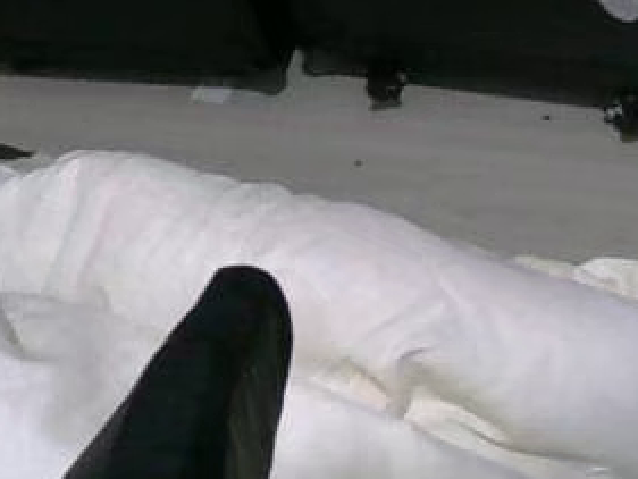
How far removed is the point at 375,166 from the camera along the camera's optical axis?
38.83 inches

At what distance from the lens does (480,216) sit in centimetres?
92.8

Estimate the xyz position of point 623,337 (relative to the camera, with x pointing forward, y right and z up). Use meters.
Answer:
(0.321, 0.107, -0.034)

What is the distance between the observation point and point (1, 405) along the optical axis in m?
0.29

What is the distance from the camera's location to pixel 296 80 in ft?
3.53

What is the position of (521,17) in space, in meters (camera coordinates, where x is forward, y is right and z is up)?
(0.870, 0.194, 0.214)

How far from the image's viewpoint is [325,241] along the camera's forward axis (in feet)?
1.06

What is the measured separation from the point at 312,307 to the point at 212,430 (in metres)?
0.23

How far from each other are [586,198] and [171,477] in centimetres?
89.6

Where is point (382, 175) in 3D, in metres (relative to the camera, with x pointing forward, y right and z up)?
(0.979, 0.068, 0.068)

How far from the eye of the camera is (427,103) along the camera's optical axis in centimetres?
102.2

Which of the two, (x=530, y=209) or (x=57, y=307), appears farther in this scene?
(x=530, y=209)

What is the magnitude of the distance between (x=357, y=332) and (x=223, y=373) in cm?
22.6

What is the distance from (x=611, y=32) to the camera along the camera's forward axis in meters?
0.85

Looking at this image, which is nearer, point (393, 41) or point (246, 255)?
point (246, 255)

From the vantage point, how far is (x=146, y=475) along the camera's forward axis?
7.1cm

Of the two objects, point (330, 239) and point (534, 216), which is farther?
point (534, 216)

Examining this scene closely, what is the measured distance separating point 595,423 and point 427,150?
2.256ft

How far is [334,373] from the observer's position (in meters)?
0.30

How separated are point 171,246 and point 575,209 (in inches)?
25.85

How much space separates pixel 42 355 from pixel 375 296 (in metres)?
0.11
